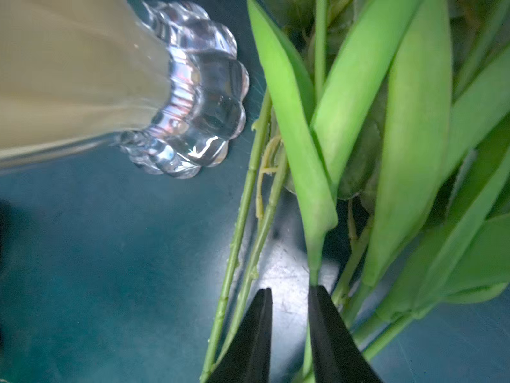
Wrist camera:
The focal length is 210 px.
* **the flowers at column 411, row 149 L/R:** Right.
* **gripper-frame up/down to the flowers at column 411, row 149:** 2.6 inches up.
